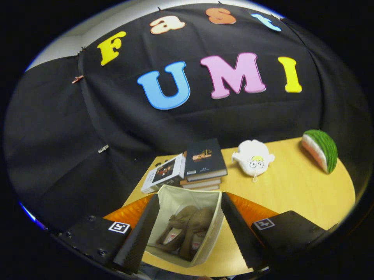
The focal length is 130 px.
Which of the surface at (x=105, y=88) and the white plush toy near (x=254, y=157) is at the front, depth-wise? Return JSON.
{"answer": "white plush toy near (x=254, y=157)"}
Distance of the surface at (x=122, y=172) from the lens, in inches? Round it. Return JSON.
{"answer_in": 38}
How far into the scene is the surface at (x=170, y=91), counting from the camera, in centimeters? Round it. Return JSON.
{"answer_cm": 73}
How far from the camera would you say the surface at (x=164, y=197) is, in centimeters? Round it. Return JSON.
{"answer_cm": 37}
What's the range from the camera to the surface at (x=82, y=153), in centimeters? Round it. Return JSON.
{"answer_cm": 70}
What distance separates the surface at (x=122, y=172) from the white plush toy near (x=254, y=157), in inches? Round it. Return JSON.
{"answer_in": 39}
